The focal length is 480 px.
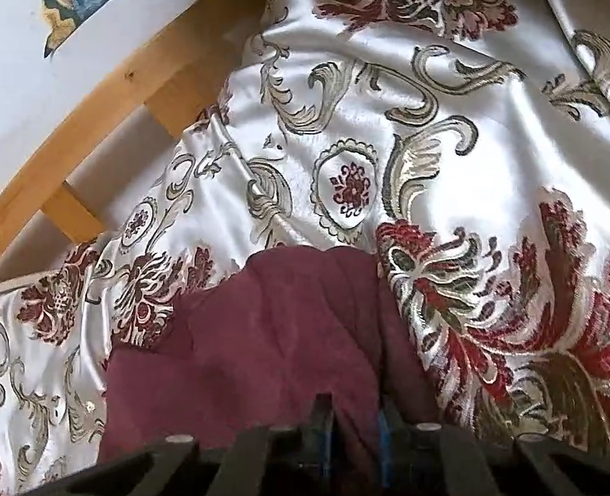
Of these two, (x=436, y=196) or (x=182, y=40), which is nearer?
(x=436, y=196)

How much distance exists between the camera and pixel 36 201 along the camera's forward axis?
1.772 feet

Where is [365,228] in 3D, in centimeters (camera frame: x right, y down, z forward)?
(3.4, -1.1, 27.1)

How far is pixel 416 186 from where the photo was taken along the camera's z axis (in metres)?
0.233

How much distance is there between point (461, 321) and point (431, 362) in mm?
22

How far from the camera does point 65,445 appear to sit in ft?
1.256

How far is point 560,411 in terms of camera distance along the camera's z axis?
5.45 inches

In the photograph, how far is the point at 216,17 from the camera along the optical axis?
50.1 centimetres

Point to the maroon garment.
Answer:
[285,335]

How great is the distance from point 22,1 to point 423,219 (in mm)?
598

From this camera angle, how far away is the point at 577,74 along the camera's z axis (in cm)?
20.3

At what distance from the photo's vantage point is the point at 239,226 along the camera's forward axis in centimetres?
34.9

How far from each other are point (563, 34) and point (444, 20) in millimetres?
84

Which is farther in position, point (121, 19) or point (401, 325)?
point (121, 19)

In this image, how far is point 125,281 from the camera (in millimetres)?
431

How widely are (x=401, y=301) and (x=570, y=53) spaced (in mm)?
164

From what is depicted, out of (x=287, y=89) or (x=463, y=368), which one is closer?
(x=463, y=368)

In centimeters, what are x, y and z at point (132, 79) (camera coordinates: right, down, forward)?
(-20.3, -19.8, 51.0)
